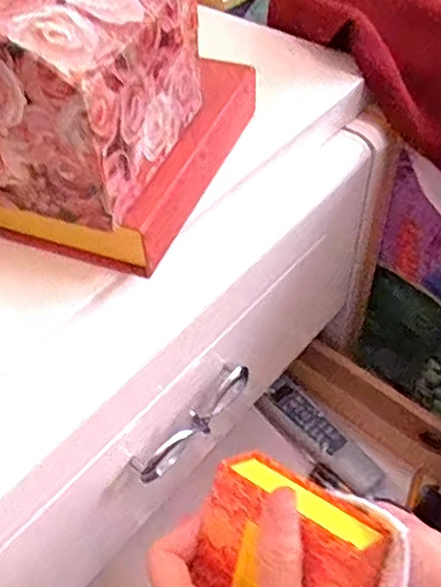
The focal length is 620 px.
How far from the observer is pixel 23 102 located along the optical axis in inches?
10.23

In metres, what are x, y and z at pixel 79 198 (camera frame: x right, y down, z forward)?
(-0.069, -0.046, 0.295)

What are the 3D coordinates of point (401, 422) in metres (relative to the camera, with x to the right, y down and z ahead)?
(0.182, 0.130, 0.644)

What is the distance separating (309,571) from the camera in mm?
274

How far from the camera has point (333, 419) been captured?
712 millimetres

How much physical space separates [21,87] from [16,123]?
0.021 metres

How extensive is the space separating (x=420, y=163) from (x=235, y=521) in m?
0.314

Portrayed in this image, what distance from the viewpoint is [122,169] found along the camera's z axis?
0.299 metres

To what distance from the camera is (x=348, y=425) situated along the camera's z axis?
2.308 feet

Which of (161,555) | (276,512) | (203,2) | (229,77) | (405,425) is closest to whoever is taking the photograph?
(276,512)

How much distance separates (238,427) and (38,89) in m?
0.522

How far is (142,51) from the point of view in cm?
28.6

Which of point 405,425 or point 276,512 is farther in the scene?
point 405,425

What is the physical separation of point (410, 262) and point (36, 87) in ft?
1.460

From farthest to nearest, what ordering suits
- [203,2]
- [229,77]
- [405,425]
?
[405,425] → [203,2] → [229,77]

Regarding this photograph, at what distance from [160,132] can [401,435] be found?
17.95 inches

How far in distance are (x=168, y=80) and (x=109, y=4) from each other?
0.177 ft

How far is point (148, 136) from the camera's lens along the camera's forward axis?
1.047 feet

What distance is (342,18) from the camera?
0.475 metres

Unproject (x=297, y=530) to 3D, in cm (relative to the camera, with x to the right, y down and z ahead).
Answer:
(3.3, 10.1, 27.2)

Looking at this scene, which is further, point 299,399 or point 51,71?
point 299,399

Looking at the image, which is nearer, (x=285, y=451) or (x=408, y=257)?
(x=408, y=257)

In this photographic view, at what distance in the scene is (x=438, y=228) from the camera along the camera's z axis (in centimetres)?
54.6
